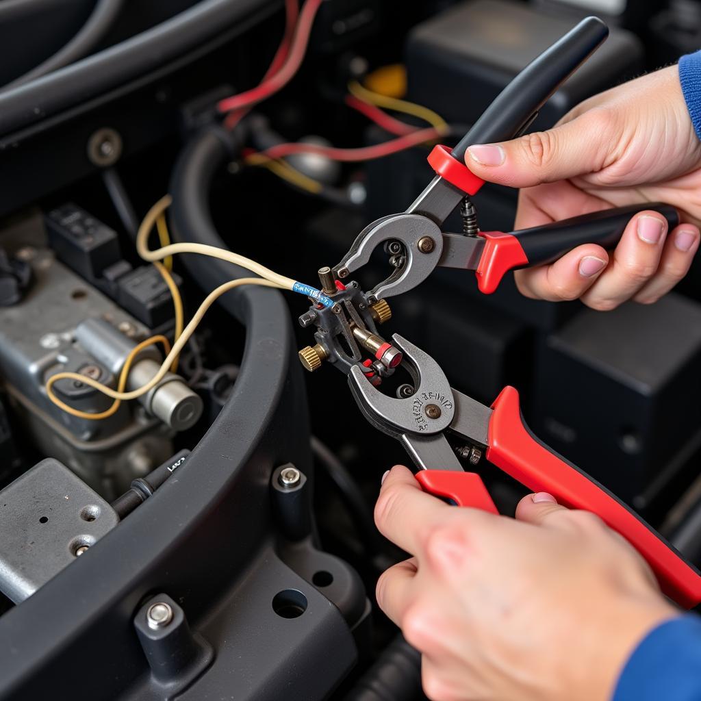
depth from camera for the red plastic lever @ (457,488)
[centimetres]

The camera is 54.7 cm from the red plastic lever @ (457,488).

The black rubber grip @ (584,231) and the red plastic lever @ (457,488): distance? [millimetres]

About 174 mm apart.

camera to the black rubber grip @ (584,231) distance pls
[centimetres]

The camera is 64.9 cm from the black rubber grip @ (584,231).

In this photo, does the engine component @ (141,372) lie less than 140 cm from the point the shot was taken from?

Yes

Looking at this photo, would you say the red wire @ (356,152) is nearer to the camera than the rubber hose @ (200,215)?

No

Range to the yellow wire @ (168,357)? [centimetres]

It's roughly 59.0 cm from the lens.

